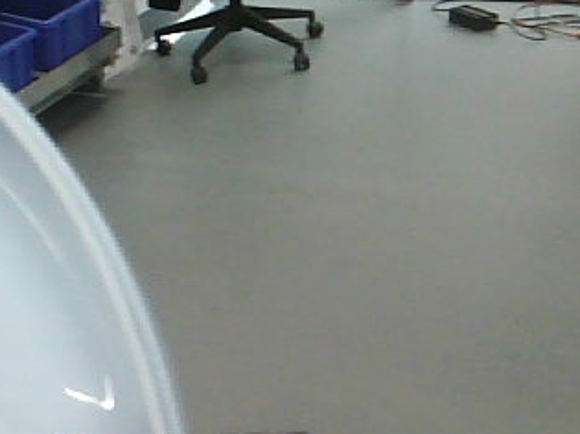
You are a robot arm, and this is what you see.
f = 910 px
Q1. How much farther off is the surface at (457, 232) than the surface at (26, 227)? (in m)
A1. Just about 1.98 m.

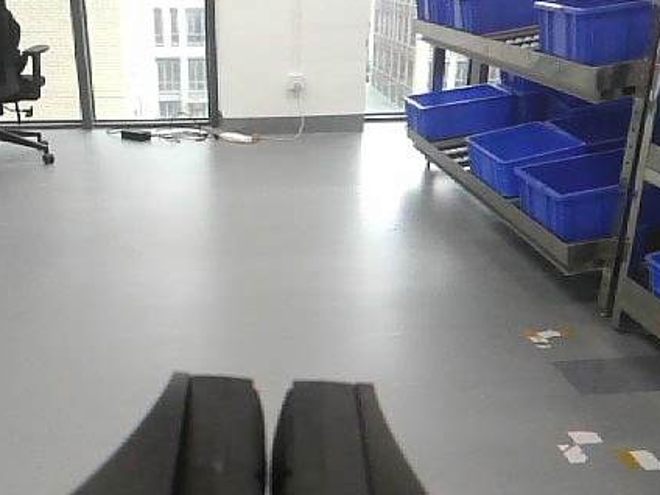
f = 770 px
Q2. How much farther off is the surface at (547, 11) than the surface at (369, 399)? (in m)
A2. Just about 2.35 m.

